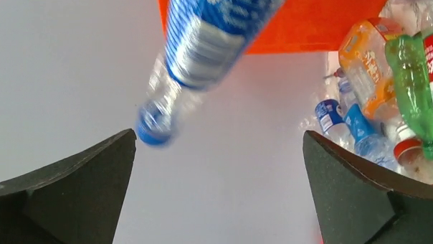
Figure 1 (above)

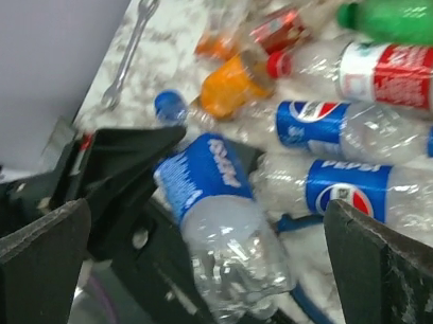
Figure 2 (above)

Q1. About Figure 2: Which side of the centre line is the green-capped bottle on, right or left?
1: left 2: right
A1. 2

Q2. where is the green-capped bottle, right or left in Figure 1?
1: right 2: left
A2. 1

